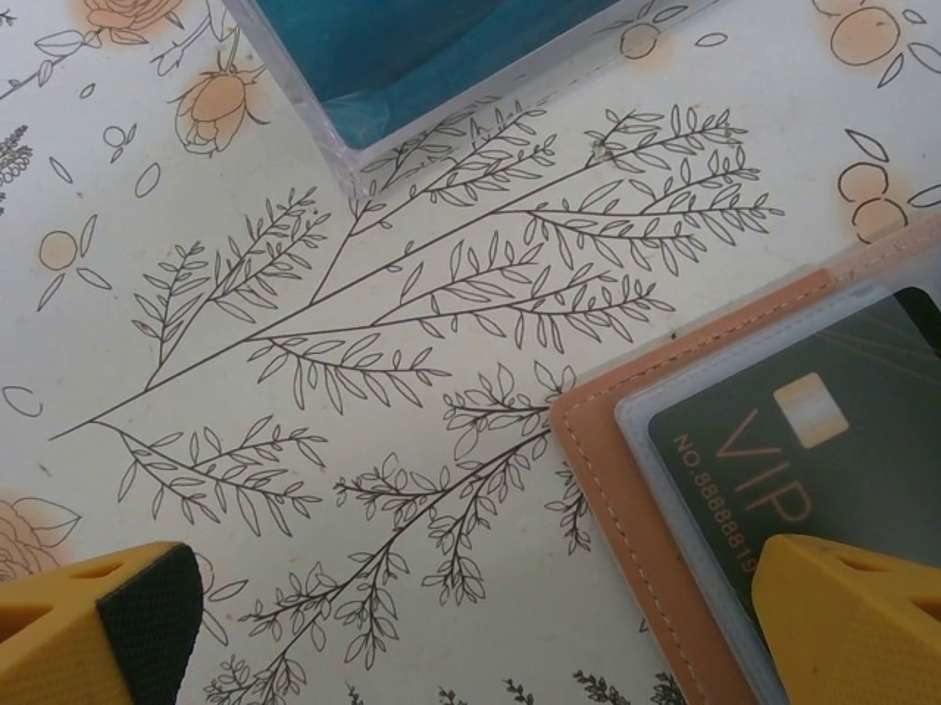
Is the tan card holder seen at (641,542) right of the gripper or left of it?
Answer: right
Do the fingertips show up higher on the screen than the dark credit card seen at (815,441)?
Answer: no
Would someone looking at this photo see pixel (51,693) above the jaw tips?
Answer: no
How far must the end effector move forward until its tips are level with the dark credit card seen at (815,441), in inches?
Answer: about 0.5in
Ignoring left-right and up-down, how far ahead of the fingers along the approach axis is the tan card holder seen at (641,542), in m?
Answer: about 0.011m
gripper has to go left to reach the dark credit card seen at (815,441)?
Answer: no
